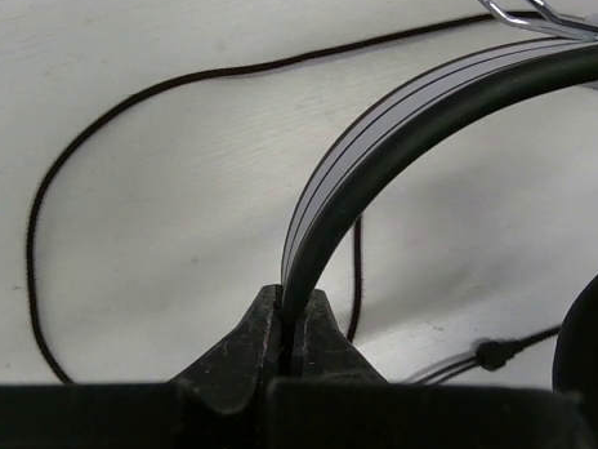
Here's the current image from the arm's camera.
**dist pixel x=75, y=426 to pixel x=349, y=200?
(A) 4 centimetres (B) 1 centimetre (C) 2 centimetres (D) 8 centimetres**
(D)

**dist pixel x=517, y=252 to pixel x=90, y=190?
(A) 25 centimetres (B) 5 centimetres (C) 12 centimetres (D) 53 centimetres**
(A)

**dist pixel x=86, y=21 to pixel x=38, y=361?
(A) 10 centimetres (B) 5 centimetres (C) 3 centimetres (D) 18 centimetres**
(D)

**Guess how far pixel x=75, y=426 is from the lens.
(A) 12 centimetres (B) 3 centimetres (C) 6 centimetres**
(B)

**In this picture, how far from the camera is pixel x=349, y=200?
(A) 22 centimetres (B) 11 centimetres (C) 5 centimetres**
(B)

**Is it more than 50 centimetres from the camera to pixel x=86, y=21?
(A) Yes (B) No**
(B)

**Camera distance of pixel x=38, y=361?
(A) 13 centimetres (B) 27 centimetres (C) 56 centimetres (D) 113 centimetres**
(B)

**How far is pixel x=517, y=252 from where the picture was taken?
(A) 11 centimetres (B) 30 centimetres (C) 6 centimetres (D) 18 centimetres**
(B)

